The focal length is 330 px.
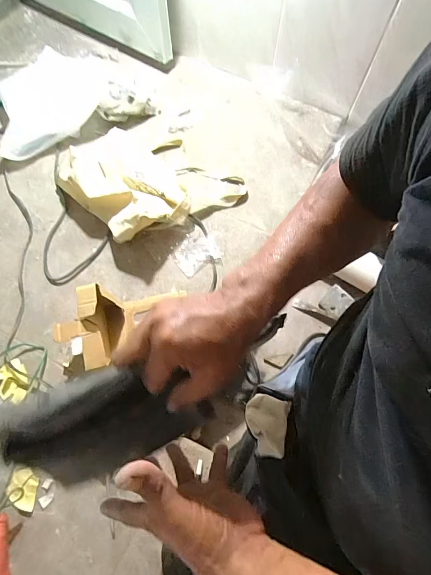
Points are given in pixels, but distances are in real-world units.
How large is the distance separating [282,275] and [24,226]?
0.76 meters

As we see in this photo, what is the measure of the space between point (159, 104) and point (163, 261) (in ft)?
1.62

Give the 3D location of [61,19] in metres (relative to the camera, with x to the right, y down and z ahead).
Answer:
(-0.522, -0.913, 1.126)

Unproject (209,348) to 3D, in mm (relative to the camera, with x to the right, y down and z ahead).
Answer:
(-5, 53, 287)

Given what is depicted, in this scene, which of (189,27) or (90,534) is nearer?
(90,534)

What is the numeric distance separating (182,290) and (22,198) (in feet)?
1.62

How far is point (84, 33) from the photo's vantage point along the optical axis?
1104 mm

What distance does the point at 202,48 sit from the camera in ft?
3.80

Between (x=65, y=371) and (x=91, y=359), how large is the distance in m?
0.17

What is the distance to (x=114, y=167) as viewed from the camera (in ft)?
2.68

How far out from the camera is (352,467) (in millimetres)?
297

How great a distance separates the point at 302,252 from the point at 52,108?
92.7 cm

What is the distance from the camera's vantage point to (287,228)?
35.6 centimetres

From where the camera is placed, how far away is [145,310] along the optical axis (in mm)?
742

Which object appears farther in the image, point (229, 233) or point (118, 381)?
point (229, 233)

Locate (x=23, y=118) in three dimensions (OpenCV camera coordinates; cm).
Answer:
(-53.7, -47.4, 92.6)

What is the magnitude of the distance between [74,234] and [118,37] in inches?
27.14

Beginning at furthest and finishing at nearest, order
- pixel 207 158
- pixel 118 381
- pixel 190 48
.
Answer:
pixel 190 48 → pixel 207 158 → pixel 118 381

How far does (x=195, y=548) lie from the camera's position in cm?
25.7

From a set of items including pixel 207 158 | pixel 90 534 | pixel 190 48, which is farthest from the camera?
pixel 190 48

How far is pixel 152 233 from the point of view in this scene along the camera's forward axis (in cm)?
78.8

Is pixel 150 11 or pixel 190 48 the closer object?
pixel 150 11

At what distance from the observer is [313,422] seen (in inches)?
14.54
